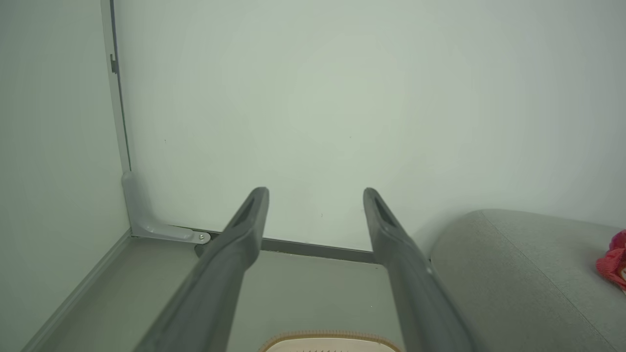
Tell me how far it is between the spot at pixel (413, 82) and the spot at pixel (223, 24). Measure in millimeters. 432
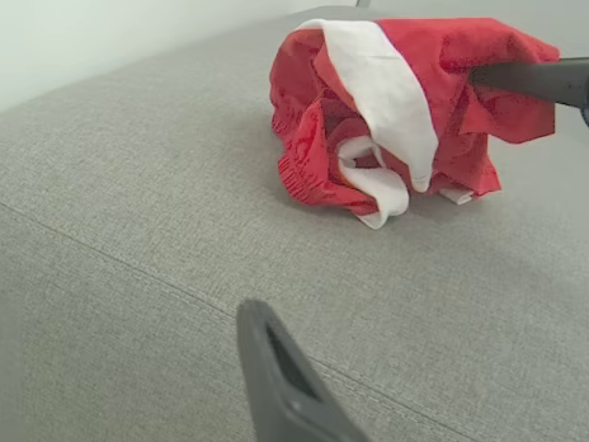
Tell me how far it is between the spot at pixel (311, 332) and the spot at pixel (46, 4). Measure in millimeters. 416
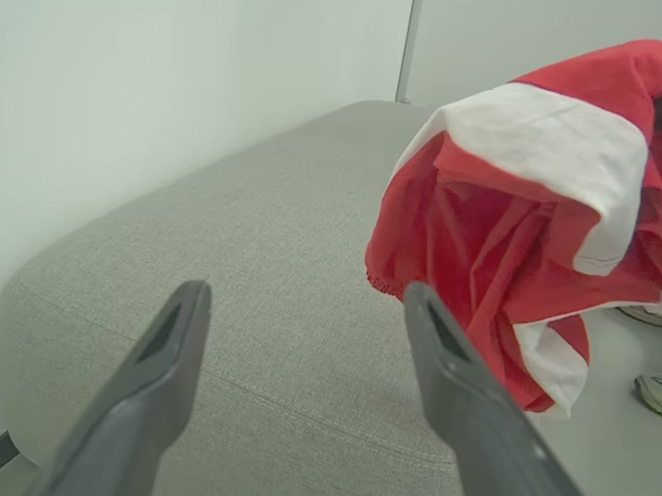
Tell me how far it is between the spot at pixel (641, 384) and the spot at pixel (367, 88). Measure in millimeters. 1020
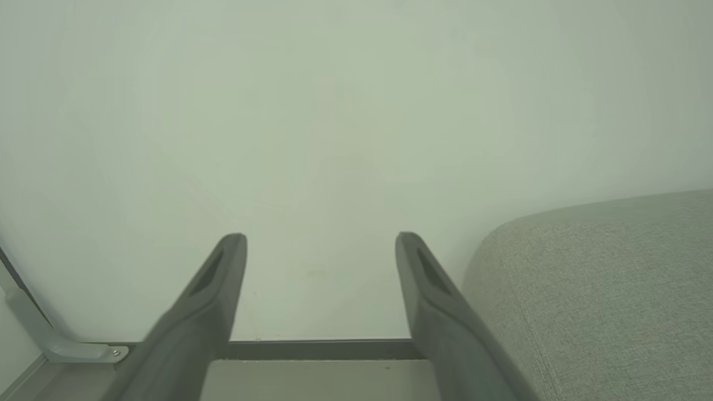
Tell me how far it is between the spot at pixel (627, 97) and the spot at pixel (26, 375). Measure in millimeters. 1172
